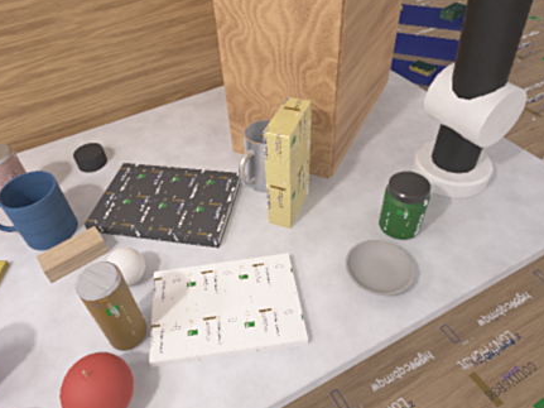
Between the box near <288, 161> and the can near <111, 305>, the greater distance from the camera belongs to the box.
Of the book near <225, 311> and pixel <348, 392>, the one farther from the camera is pixel <348, 392>.
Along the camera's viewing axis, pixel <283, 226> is 696 millimeters out.
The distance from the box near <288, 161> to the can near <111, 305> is 295 millimeters.
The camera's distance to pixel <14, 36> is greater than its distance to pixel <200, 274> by 130 millimeters.
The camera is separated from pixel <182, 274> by 620 millimeters.
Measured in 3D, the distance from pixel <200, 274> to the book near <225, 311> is 74 millimeters.
